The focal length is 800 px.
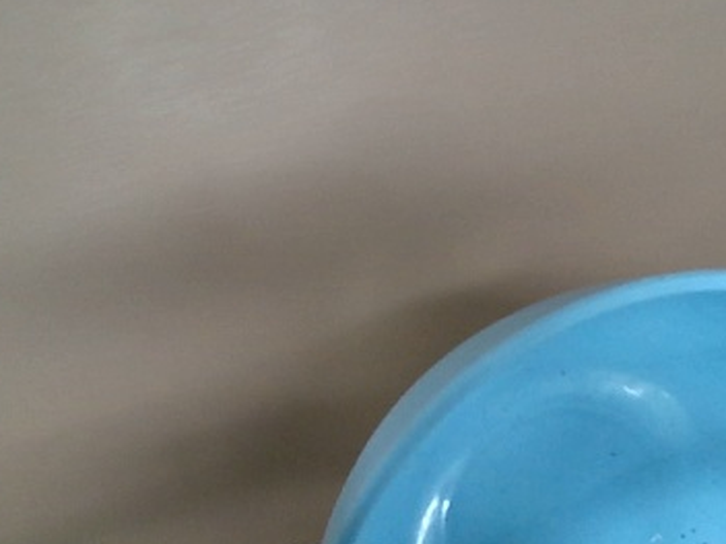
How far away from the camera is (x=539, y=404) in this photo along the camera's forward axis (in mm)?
176

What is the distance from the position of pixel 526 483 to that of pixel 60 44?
17.6 cm

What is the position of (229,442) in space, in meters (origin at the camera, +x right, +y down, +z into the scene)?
(-0.042, 0.054, 0.252)

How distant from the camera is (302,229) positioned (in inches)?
9.63

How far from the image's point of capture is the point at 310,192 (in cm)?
24.3

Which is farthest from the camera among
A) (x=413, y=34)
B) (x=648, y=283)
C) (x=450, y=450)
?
(x=413, y=34)

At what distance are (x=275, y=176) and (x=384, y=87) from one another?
0.139 ft

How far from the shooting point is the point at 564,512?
0.18 meters

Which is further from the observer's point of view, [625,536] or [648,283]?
[625,536]

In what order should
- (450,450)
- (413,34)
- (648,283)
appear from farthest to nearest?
(413,34)
(450,450)
(648,283)

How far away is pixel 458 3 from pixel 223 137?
0.265ft

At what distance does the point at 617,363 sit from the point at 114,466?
0.527 feet

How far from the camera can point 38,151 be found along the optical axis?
0.773 ft

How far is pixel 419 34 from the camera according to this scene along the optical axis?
240 mm

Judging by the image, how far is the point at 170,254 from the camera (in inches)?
9.55

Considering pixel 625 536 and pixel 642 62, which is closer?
pixel 625 536

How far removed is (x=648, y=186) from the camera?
25.4cm

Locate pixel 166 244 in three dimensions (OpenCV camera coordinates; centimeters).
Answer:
(-5.9, -0.8, 24.2)

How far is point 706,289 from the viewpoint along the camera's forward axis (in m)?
0.14

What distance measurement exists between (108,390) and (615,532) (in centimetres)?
15.4

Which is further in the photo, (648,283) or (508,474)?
(508,474)

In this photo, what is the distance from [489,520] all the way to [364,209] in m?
0.10

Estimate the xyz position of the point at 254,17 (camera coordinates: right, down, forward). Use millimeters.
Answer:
(-32, -74, 235)
